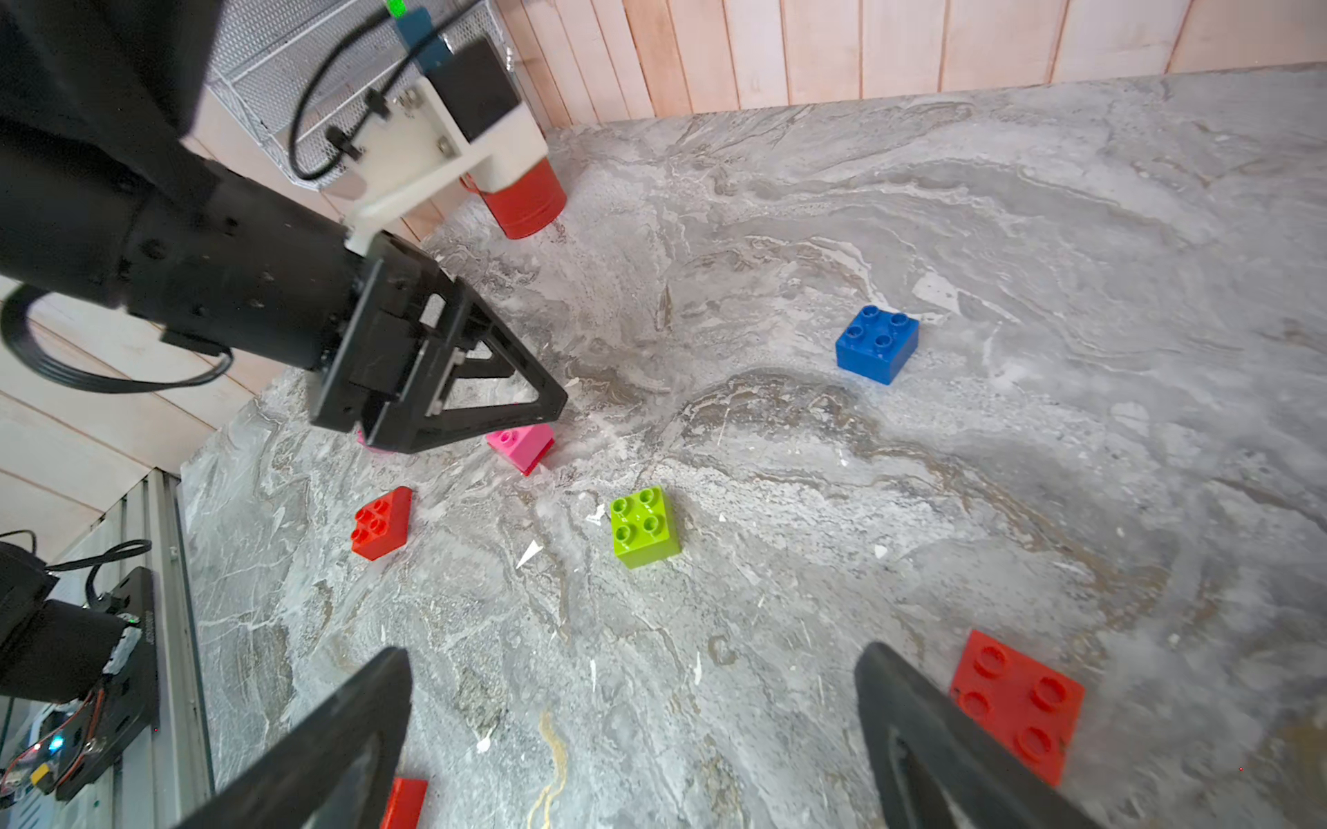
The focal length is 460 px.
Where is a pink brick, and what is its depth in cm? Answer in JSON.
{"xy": [522, 444], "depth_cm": 32.8}
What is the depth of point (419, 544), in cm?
34.5
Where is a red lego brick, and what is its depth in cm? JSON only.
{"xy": [1020, 698], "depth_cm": 15.8}
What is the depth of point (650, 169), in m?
0.55
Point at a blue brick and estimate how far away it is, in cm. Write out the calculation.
Position in the image: (878, 343)
Opposite edges: (864, 375), (888, 313)
Size in pixels = sqrt((888 - 864)^2 + (375 - 313)^2) = 66 px
Physical size ≈ 3.7 cm
Depth = focal length * physical size / size in pixels = 460 * 3.7 / 66 = 25.8 cm
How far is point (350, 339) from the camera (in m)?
0.16
